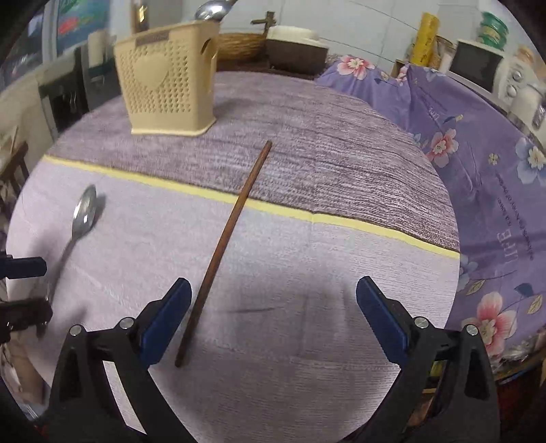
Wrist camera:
* **the spot at <401, 296>/the spot at <284, 179> farther from lens:** The spot at <284, 179>
* **camera proximity the spot at <349, 329> vs the spot at <371, 235>:** The spot at <349, 329>
* **camera-to-spot at <339, 147> distance:** 11in
* **the spot at <405, 153> depth estimate:** 11in
* **the spot at <205, 47> camera range:** 7in
* **the spot at <401, 296> distance from the spot at <349, 329>:** 2in
